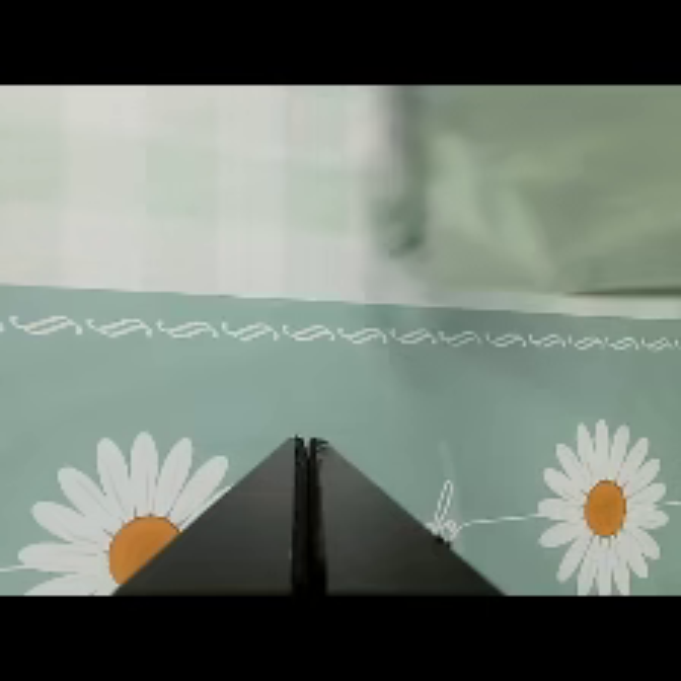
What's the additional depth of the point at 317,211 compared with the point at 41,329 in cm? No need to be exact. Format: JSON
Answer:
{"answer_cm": 7}
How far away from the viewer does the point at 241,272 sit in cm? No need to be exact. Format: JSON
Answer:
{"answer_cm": 39}
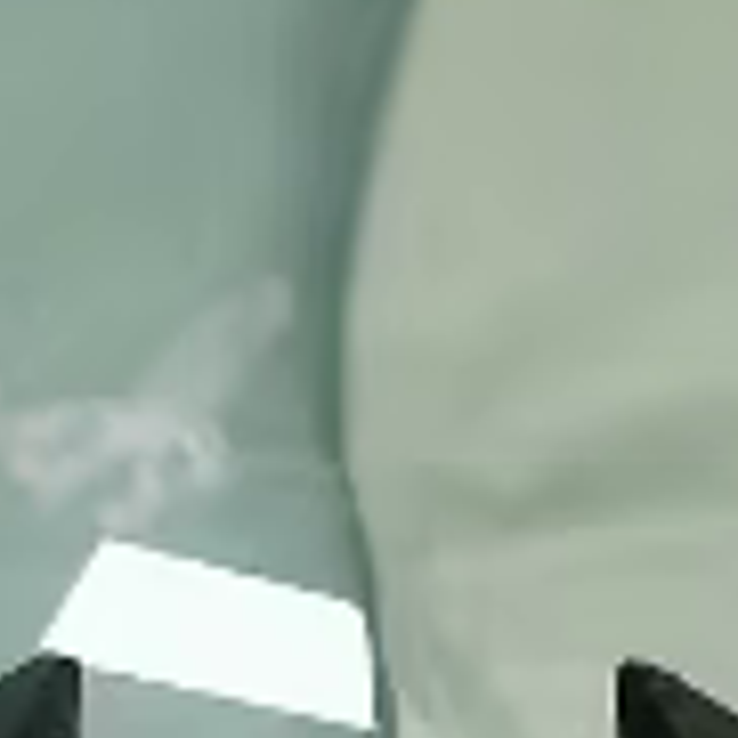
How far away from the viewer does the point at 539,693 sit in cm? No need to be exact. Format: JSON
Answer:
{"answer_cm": 33}
